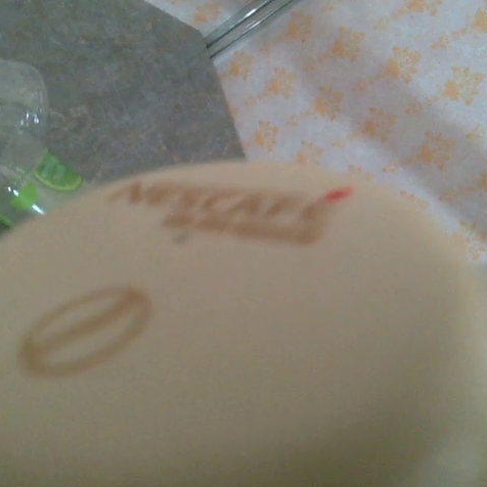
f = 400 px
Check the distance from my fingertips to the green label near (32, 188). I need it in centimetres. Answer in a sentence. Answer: The fingertips are 25.4 centimeters from the green label near (32, 188).
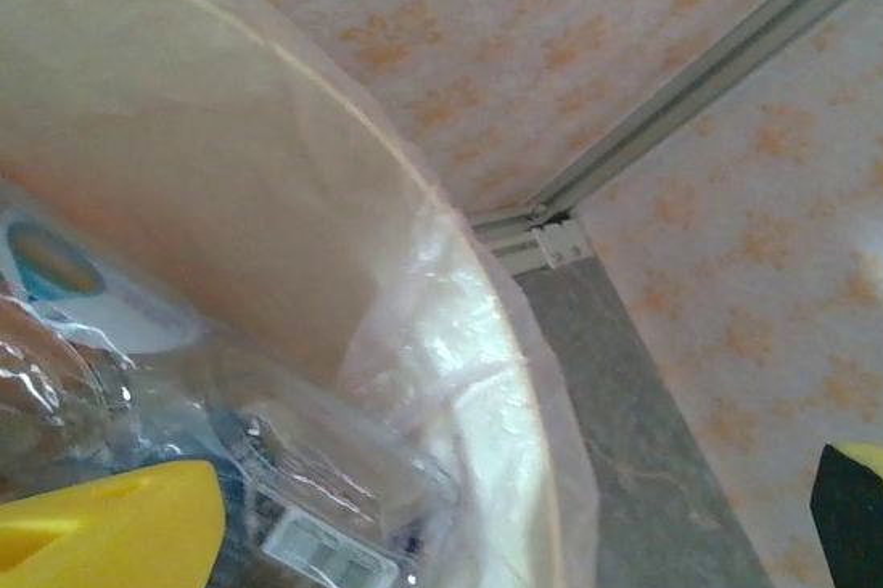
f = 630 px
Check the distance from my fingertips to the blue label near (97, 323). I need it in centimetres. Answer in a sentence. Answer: The fingertips are 13.3 centimeters from the blue label near (97, 323).
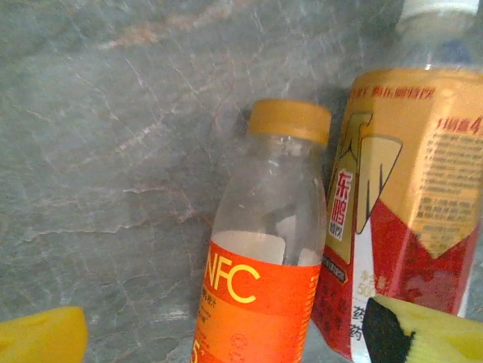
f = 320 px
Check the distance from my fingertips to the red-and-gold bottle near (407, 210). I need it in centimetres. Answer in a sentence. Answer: The fingertips are 9.2 centimeters from the red-and-gold bottle near (407, 210).
